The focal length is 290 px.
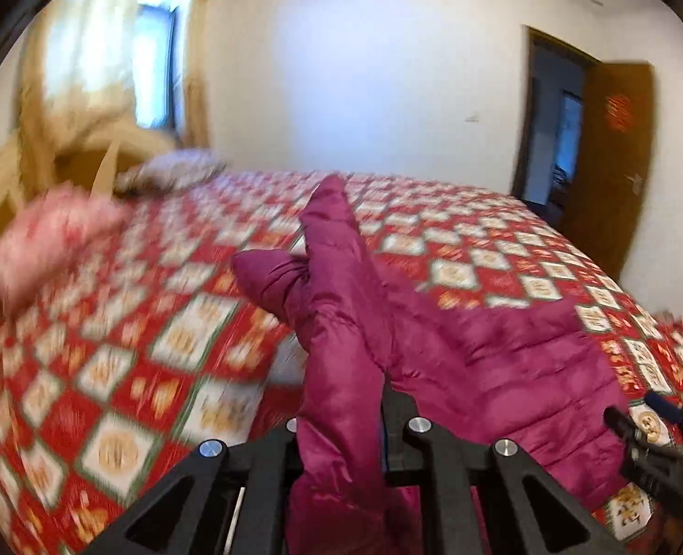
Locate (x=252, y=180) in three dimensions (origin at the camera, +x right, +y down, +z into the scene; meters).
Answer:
(-0.441, -0.485, 1.310)

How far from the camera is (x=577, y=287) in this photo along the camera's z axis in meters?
0.475

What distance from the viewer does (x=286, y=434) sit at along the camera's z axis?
7.6 cm

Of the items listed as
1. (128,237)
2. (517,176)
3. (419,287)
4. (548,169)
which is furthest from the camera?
(548,169)

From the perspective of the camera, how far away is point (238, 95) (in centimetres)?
190.4

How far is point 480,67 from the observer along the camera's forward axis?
5.325ft

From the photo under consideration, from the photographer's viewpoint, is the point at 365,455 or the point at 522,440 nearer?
the point at 365,455

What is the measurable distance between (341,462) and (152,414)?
0.925ft

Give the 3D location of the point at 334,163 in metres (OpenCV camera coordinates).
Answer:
(-0.063, -0.923, 2.180)

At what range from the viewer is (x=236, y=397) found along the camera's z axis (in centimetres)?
27.5

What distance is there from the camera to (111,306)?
15.64 inches

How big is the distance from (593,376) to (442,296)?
275 mm

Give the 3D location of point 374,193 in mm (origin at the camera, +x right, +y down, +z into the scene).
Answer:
(124, -322, 1048)

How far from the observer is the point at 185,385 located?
27.9cm

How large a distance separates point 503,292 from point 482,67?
224.9cm

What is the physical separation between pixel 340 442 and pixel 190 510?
47 millimetres

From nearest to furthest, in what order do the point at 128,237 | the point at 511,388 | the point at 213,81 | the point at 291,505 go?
1. the point at 291,505
2. the point at 511,388
3. the point at 128,237
4. the point at 213,81

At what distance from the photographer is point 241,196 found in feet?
3.318

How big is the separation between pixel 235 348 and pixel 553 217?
14.622 ft

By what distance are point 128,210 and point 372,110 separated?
5.961ft

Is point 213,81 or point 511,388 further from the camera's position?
point 213,81

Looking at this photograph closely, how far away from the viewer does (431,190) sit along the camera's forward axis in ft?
3.846
